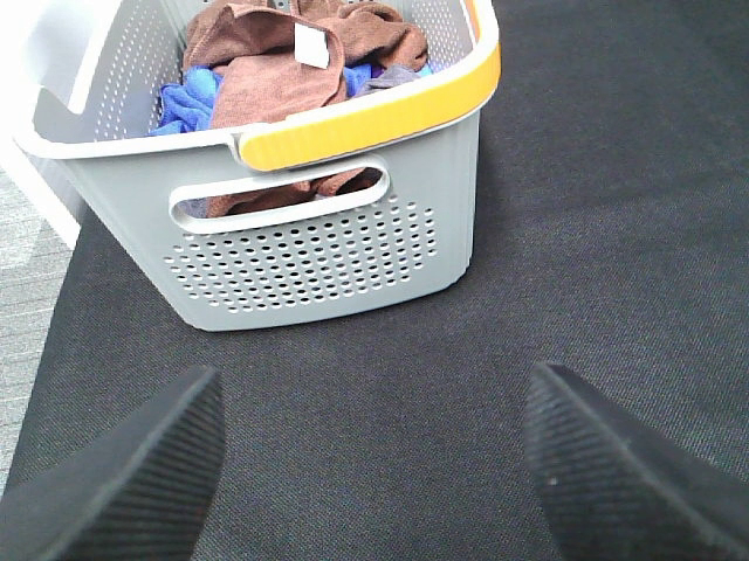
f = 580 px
With the camera turning leftward, would whatever is at the centre of the current view leave the shot later or earlier than the blue cloth at 187,102?
earlier

From the viewpoint of someone looking out from the camera, is the blue cloth at 187,102 on their left or right?
left

